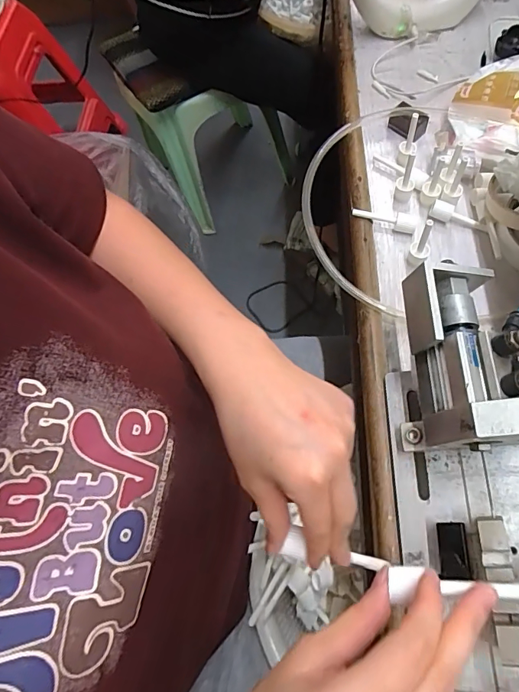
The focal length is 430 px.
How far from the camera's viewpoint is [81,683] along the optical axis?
0.209 m

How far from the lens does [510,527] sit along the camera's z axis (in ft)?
0.928

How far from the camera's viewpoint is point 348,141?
434mm

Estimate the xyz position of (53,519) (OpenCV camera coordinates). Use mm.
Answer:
(-79, 66, 206)

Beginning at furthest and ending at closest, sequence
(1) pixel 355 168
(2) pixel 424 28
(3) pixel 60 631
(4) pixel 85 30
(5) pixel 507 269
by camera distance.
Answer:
(4) pixel 85 30
(2) pixel 424 28
(1) pixel 355 168
(5) pixel 507 269
(3) pixel 60 631

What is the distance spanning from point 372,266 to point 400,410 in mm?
135

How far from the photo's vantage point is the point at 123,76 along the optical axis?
35.50 inches

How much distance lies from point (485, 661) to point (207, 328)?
0.871ft

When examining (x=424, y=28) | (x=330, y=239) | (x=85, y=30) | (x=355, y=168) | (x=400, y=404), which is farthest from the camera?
(x=85, y=30)

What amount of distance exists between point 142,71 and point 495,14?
0.701 meters

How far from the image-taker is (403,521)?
0.317 m

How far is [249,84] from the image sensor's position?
83.6 cm

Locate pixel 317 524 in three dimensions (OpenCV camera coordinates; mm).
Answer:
(37, 93, 253)

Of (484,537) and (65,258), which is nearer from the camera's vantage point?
(65,258)

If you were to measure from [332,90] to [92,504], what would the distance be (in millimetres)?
821

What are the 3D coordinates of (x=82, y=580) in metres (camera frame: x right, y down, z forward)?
(-0.068, 0.092, 0.211)

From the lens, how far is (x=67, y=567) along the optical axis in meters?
0.209

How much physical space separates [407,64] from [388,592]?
0.546 metres

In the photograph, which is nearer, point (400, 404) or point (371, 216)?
point (400, 404)

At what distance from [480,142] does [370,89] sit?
0.540 ft

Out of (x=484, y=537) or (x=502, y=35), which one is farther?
(x=502, y=35)

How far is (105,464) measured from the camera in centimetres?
22.0

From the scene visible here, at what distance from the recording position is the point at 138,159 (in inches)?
33.24
